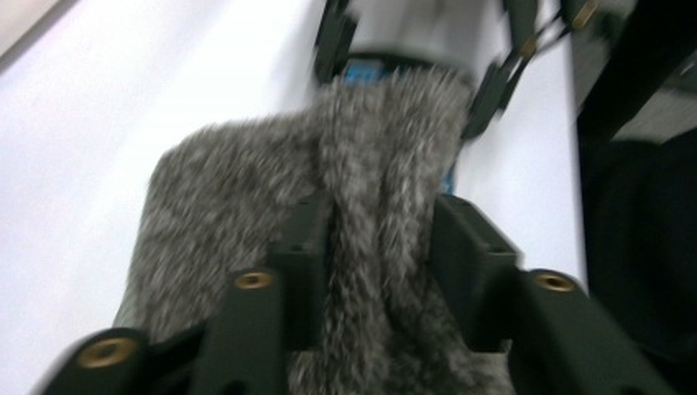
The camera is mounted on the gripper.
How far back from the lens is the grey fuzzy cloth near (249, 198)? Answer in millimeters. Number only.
133
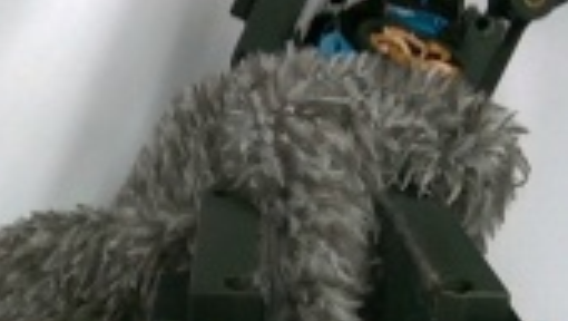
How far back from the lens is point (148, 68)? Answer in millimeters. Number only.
246
